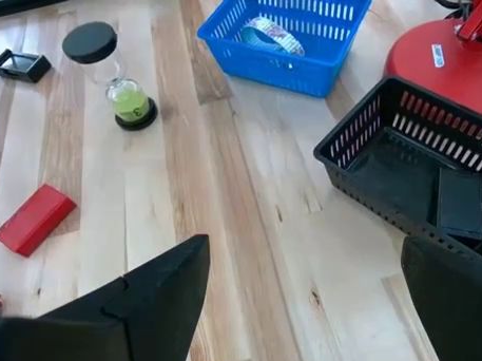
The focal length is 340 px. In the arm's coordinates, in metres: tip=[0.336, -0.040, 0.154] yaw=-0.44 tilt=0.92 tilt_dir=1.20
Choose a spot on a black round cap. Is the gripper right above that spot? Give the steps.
Black round cap: at (90, 42)
Where the gripper would land: (310, 337)
Gap right in the picture ≈ -0.177 m
Gap up in the picture ≈ 0.221 m
Picture right, in the arm's axes = (cos(yaw), sin(yaw)) = (cos(-0.44), sin(-0.44)) = (0.905, -0.426)
Picture up, in the arm's axes = (-sin(yaw), cos(yaw)) = (0.426, 0.905)
Move = gap right × picture right + gap up × picture up = -0.177 × (0.905, -0.426) + 0.221 × (0.426, 0.905) = (-0.066, 0.275) m
Goal = tip + move = (0.336, -0.040) + (-0.066, 0.275) = (0.270, 0.235) m
Length of the move = √((-0.066)² + 0.275²) = 0.283 m
Lined up (within 0.02 m)? 0.283 ≥ 0.02, so no
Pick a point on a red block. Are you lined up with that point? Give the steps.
Red block: at (24, 231)
Where the gripper would land: (310, 337)
Gap right in the picture ≈ -0.247 m
Gap up in the picture ≈ 0.086 m
Picture right, in the arm's axes = (cos(yaw), sin(yaw)) = (cos(-0.44), sin(-0.44)) = (0.905, -0.426)
Picture up, in the arm's axes = (-sin(yaw), cos(yaw)) = (0.426, 0.905)
Move = gap right × picture right + gap up × picture up = -0.247 × (0.905, -0.426) + 0.086 × (0.426, 0.905) = (-0.187, 0.183) m
Goal = tip + move = (0.336, -0.040) + (-0.187, 0.183) = (0.149, 0.143) m
Length of the move = √((-0.187)² + 0.183²) = 0.262 m
Lined up (within 0.02 m)? 0.262 ≥ 0.02, so no
